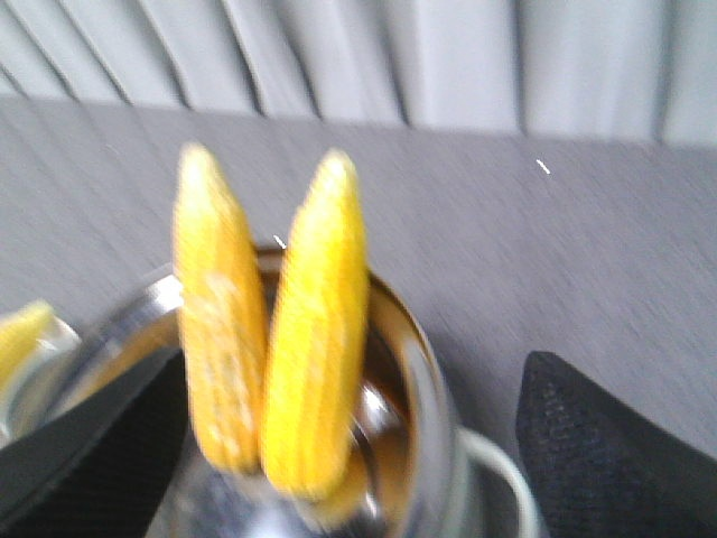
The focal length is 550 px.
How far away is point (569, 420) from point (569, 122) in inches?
20.43

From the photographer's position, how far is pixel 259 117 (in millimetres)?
733

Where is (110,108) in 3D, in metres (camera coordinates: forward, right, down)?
(0.852, -0.379, -0.219)

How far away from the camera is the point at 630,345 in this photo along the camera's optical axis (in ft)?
1.308

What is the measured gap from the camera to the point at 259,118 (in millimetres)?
731

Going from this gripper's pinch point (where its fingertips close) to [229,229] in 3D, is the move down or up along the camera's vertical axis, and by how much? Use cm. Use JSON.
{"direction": "up", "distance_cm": 4.3}

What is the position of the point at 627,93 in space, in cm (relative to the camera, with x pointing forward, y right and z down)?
(51.1, 24.5, -14.4)

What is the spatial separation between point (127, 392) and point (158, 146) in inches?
27.89

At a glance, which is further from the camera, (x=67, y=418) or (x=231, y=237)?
(x=231, y=237)

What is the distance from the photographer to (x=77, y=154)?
0.780m

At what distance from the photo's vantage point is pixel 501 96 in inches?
22.27

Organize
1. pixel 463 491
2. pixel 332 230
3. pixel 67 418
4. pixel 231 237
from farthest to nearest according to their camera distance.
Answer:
1. pixel 231 237
2. pixel 332 230
3. pixel 463 491
4. pixel 67 418

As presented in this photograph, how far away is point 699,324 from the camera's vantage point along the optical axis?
1.304 feet

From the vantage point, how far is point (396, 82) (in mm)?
614

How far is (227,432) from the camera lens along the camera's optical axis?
0.318 m

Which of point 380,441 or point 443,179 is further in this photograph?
point 443,179

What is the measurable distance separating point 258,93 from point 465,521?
0.612 meters

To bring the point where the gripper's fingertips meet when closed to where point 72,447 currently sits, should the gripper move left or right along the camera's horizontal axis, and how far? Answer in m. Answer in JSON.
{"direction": "left", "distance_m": 0.040}

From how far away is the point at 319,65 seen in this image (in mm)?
653

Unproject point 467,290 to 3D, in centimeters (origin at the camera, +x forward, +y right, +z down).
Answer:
(46.4, 9.0, 3.3)

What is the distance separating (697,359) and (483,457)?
22.4 centimetres

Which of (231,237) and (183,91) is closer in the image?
(231,237)

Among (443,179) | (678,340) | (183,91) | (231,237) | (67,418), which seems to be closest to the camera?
(67,418)

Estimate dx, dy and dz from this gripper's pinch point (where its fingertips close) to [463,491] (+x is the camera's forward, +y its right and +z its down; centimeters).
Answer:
(12.2, 4.5, 7.4)

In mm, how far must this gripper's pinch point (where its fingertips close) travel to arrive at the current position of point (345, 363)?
177

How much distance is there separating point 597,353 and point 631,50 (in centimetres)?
26.7

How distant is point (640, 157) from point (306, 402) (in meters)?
0.410
